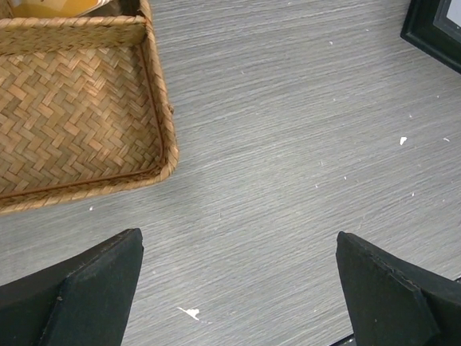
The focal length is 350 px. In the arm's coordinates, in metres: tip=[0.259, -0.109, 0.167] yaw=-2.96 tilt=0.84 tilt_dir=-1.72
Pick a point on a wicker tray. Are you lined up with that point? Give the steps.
Wicker tray: at (41, 125)
Spot straight below the gripper: (177, 198)
Offset right in the image ≈ -0.100 m
Offset up in the image ≈ 0.057 m
Image right, in the arm's axes = (cos(yaw), sin(yaw)) = (cos(-2.96), sin(-2.96)) = (-0.984, -0.181)
Image up, in the arm's axes = (-sin(yaw), cos(yaw)) = (0.181, -0.984)
Move = offset right * image right + offset up * image up = -0.100 * (-0.984, -0.181) + 0.057 * (0.181, -0.984) = (0.109, -0.038) m
Target = tip + move = (0.259, -0.109) + (0.109, -0.038) = (0.368, -0.147) m
Length of the move = sqrt(0.109^2 + (-0.038)^2) = 0.115 m
Lined up (within 0.02 m)? 0.115 >= 0.02, so no
